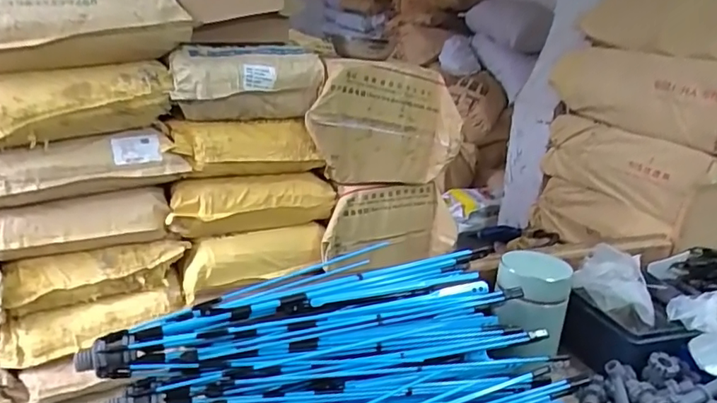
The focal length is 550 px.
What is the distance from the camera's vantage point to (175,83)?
1.220 metres

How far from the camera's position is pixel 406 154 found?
1.485 metres

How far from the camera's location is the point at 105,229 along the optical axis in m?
1.254

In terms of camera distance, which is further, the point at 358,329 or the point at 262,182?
the point at 262,182

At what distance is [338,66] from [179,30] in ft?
1.269

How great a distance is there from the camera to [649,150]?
1826 mm

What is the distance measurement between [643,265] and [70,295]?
1.194 meters

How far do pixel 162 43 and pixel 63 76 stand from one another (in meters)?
0.208

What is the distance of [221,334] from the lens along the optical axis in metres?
0.374

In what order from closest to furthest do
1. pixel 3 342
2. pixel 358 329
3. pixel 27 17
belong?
pixel 358 329
pixel 27 17
pixel 3 342

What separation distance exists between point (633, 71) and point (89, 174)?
1636 millimetres

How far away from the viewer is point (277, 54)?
1.403 meters

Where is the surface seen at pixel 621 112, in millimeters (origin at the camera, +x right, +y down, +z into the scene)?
(917, -309, 1909)

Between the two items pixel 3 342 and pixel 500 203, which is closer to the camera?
pixel 3 342

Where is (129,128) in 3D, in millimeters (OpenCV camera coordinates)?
(-511, -164, 1226)

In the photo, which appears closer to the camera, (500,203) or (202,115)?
(202,115)

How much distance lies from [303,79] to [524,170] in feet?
4.334

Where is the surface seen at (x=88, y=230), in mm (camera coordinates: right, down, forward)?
(-609, 65, 1236)

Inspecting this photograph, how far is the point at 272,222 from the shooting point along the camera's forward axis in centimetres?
143.7

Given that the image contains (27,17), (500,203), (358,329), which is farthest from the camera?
(500,203)

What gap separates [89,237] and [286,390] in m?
1.030

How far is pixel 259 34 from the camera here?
1.416 meters

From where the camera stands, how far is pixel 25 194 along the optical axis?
115.3 centimetres
